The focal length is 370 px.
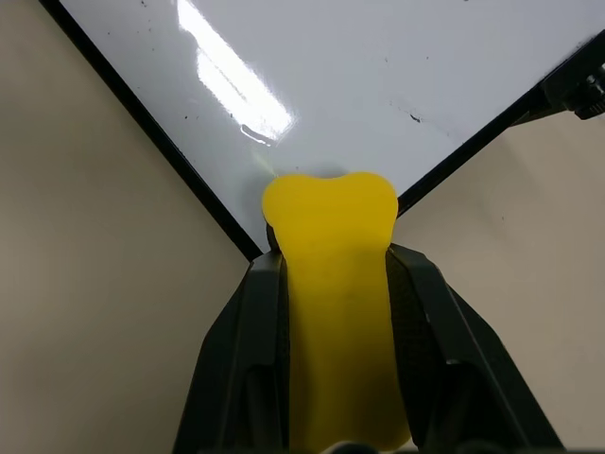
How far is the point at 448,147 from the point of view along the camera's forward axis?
0.123 meters

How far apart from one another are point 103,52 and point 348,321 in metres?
0.104

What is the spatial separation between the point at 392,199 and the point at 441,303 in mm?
35

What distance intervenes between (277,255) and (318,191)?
0.066 feet

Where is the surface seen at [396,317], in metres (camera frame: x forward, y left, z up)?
(0.083, -0.022, -0.020)

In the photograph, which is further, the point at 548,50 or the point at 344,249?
the point at 548,50

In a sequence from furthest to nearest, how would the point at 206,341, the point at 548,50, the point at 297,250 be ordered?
the point at 548,50 → the point at 297,250 → the point at 206,341

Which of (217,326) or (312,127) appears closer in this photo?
(217,326)

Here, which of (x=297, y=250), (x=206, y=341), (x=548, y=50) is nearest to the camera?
(x=206, y=341)

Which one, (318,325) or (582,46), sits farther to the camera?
(582,46)

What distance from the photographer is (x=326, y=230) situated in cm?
9.4

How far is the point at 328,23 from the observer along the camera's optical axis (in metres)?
0.121

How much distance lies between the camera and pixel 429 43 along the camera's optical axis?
0.407 ft

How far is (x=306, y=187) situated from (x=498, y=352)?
5.6 centimetres

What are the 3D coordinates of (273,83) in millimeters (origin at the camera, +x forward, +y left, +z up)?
(118, 8, 45)

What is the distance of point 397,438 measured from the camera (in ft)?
0.264

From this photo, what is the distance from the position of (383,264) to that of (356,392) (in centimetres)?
3.0

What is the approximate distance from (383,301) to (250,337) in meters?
0.037

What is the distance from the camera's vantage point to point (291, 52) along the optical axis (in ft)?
0.391

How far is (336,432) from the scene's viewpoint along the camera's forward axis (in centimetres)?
8.0

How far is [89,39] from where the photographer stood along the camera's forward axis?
109 millimetres

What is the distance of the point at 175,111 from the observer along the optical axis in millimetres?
112

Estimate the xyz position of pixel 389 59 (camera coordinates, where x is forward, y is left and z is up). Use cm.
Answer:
(12.3, -3.1, 5.5)
